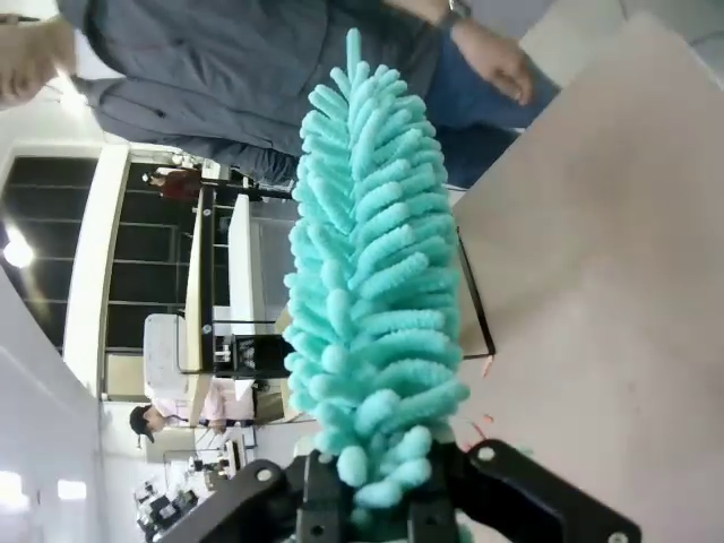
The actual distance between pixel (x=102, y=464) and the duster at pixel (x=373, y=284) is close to 6.00 m.
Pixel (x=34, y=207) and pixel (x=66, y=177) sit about 0.71 m from each other.
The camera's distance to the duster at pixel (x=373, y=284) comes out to 0.12 m.
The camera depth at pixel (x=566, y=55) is 1.27 m.
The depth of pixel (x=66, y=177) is 4.99 m.
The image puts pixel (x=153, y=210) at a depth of 5.77 m.
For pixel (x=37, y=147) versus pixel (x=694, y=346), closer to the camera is pixel (x=694, y=346).
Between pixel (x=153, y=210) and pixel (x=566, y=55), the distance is 6.08 m.
